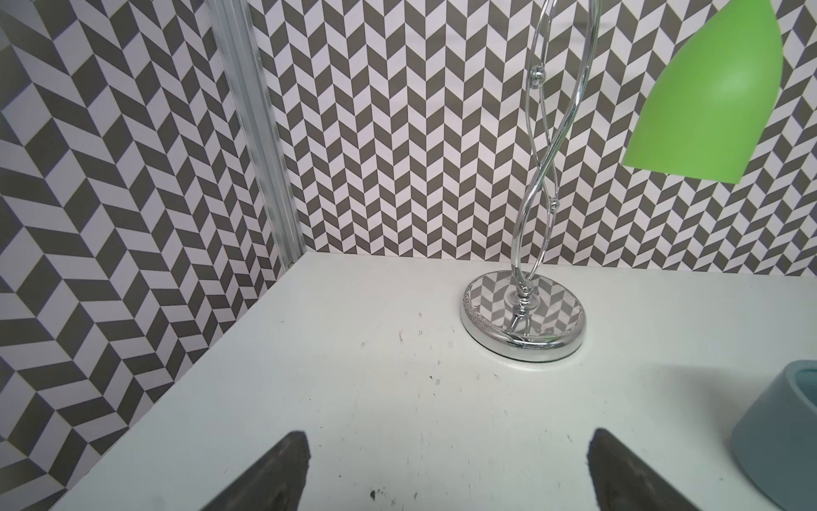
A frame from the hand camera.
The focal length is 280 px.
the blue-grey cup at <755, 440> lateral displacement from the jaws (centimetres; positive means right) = 23
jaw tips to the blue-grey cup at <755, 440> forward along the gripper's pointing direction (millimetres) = 69
